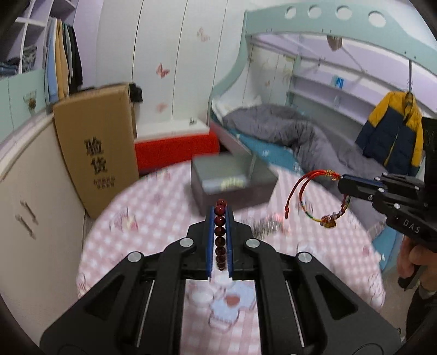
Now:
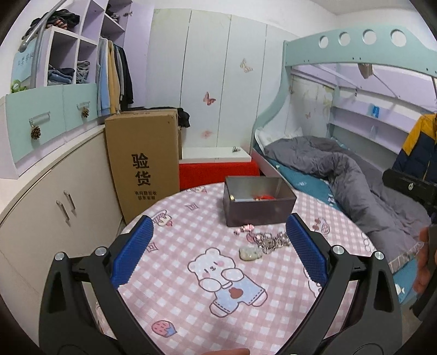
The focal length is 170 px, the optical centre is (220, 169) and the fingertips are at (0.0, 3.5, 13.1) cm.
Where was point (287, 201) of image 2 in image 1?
[269, 184]
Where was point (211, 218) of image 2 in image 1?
[181, 209]
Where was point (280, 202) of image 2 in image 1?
[262, 187]
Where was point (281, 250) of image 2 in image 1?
[269, 239]
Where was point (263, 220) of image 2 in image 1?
[242, 205]
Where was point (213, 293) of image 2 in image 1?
[208, 308]
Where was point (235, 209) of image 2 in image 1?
[210, 198]
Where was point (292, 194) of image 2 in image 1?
[270, 174]
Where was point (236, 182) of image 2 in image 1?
[205, 166]
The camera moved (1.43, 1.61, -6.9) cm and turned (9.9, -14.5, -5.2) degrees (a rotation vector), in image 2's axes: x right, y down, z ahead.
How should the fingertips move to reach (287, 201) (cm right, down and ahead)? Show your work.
Same point in image 1: (269, 184)
Lens distortion: too large to triangulate
Depth: about 32.0 cm
Right of the camera: about 13.7 cm
Down from the camera: about 6.6 cm
From the fingertips = (right, down, depth) - fingertips = (13.7, 6.6, 32.0) - (0.0, 3.5, 13.1) = (13.7, 3.1, 18.9) cm
Is that point where the fingertips would close? no
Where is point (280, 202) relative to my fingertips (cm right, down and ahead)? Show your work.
Same point in image 1: (262, 187)
Lens distortion: too large to triangulate
Depth: about 31.9 cm
Right of the camera: about 12.2 cm
Down from the camera: about 6.8 cm
From the fingertips = (right, down, depth) - fingertips = (12.2, 6.8, 31.9) - (0.0, 3.5, 13.1) = (12.2, 3.3, 18.8) cm
Is that point where the fingertips would close? no
